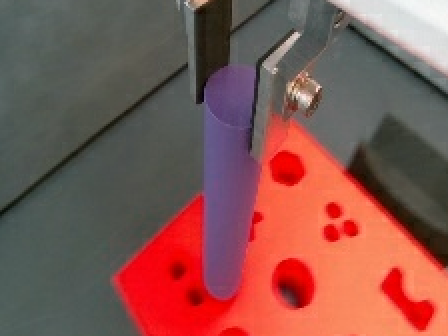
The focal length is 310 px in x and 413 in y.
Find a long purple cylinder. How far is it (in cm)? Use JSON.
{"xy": [231, 177], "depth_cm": 17.0}
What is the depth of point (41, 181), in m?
0.37
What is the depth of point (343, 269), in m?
0.28
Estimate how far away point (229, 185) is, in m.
0.17
